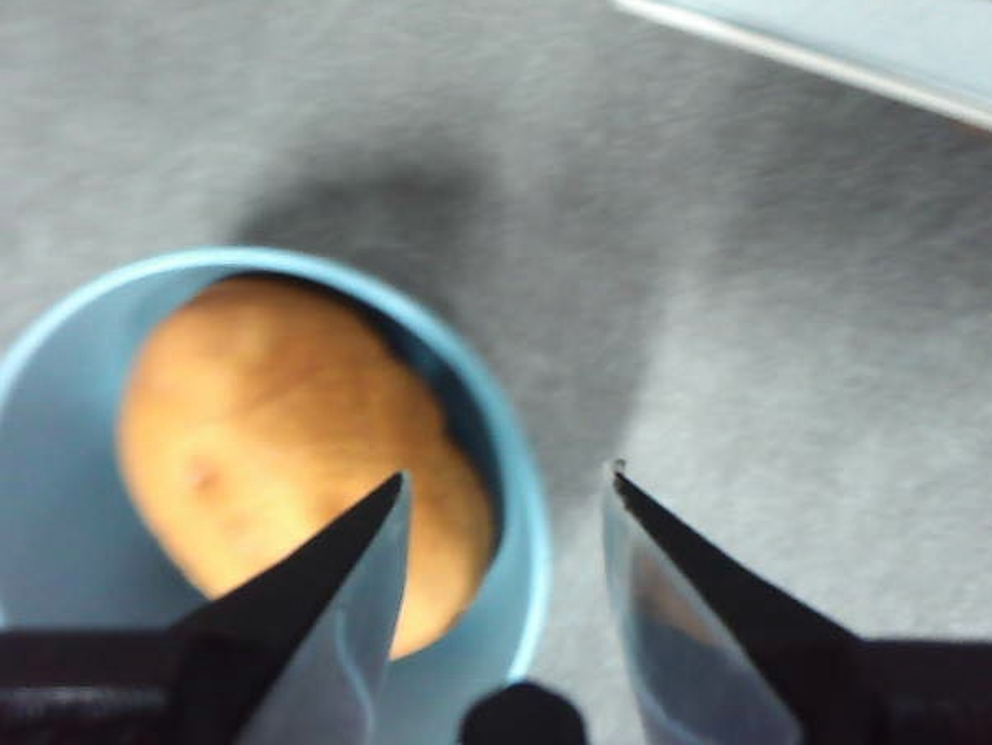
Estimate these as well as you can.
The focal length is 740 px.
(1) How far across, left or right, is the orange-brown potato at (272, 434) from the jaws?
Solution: left 1.8 inches
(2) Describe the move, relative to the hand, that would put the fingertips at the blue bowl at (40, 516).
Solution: left 4.1 inches, then down 0.9 inches, then forward 1.0 inches
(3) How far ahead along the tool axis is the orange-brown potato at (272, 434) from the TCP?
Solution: about 0.3 inches
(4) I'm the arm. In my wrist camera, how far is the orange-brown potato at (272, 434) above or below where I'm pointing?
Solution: up 0.3 inches
